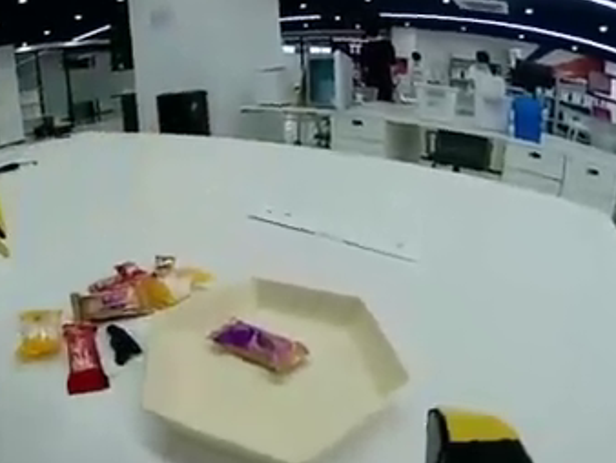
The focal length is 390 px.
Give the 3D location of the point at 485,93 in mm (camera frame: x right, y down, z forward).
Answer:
(1181, -853, 2161)

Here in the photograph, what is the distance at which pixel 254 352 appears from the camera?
0.312 m

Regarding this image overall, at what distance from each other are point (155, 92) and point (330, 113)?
5.591 ft

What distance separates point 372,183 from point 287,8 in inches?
230.33

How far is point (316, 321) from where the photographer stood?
37.4 cm

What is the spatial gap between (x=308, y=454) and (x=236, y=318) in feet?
0.613

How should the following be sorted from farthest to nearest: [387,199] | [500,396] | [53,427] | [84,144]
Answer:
[84,144] → [387,199] → [500,396] → [53,427]

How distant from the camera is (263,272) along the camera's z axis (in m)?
0.473

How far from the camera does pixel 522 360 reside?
0.334 m

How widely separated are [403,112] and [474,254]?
227.0 cm

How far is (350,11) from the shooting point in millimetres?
5685

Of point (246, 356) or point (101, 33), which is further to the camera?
point (101, 33)

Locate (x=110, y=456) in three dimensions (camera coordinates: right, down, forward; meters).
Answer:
(-0.128, 0.160, 0.208)

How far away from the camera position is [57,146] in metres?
1.421

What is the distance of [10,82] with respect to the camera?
411.5 centimetres

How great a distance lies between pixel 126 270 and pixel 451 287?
40.3cm

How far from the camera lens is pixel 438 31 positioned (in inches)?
235.73

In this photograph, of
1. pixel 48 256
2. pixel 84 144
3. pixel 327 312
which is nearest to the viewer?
pixel 327 312

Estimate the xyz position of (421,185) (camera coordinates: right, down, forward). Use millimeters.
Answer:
(278, -110, 895)

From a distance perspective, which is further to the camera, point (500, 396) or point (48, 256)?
point (48, 256)

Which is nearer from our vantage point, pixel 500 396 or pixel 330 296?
pixel 500 396

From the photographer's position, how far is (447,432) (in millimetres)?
94

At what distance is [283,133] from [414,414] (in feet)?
11.529
